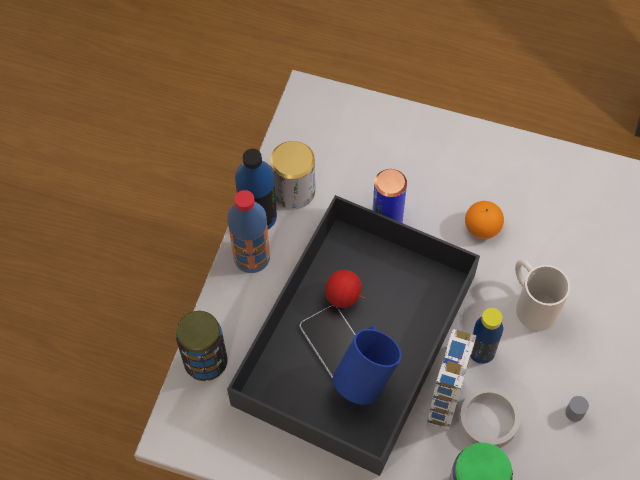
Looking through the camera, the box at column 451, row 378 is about 5.4 feet away.
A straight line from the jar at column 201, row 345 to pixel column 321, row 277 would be 0.9 feet long.
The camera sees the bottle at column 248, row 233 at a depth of 5.9 feet.
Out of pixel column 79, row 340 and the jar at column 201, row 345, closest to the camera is the jar at column 201, row 345.
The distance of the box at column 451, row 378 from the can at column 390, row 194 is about 1.1 feet.
